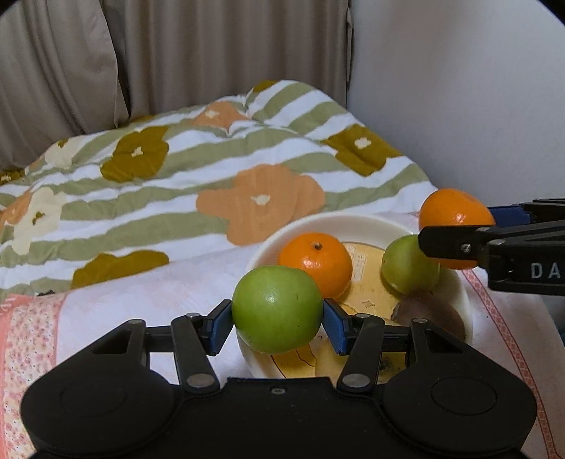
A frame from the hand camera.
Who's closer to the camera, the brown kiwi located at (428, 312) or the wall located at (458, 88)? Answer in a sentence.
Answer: Pretty sure it's the brown kiwi.
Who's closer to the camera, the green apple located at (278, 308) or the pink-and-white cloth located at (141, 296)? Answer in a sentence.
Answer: Pretty sure it's the green apple.
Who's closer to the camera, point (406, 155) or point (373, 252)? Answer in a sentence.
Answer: Pretty sure it's point (373, 252).
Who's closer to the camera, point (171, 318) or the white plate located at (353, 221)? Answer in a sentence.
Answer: Pretty sure it's point (171, 318).
